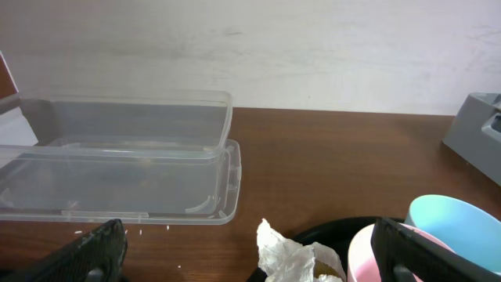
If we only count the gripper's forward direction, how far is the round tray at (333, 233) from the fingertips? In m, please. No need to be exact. 0.15 metres.
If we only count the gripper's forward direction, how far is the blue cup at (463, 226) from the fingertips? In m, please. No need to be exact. 0.11 metres.
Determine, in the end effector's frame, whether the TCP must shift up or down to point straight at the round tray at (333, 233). Down.
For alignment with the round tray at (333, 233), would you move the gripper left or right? Right.
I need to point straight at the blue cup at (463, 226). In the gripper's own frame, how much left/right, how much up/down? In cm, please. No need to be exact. 20 centimetres to the right / 10 centimetres down.
